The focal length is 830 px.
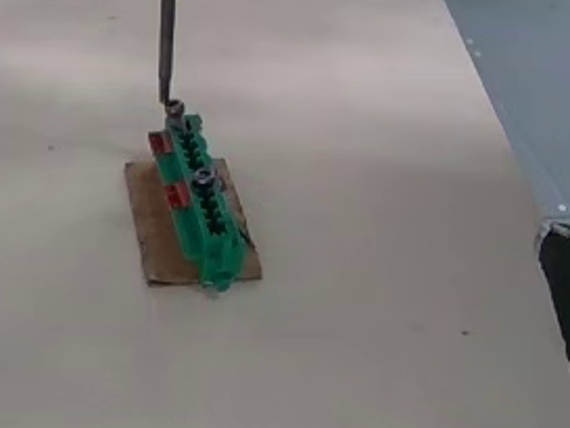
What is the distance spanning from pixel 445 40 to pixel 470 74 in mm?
19

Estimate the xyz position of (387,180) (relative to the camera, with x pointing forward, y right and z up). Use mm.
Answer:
(231, 28, 9)

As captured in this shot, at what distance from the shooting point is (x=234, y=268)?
18.6 cm

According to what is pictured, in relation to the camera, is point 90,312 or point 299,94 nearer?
point 90,312

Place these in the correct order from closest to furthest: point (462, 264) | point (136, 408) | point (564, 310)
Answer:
point (564, 310) < point (136, 408) < point (462, 264)

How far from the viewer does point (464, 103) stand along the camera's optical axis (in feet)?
0.869

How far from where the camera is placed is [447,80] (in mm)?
272

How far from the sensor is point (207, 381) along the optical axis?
0.175 metres

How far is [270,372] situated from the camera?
180 mm

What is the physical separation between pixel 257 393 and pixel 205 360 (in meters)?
0.013

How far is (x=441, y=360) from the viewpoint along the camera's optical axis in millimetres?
192

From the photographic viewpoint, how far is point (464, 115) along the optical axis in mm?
260

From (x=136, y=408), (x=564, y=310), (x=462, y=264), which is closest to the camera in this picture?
(x=564, y=310)

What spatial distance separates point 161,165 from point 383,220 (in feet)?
0.196

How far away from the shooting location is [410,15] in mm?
296

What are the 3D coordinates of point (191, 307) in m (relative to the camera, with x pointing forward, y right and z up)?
(0.188, -0.022, -0.021)

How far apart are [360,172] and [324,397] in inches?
2.93

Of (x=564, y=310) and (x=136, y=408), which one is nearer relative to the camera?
(x=564, y=310)

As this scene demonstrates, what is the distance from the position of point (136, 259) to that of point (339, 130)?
0.257 ft

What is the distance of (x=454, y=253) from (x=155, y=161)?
8.1 cm

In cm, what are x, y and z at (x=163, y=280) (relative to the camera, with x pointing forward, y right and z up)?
(18.9, -2.8, -1.5)

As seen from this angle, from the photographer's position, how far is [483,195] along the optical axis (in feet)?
0.771

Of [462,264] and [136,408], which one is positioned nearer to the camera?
[136,408]
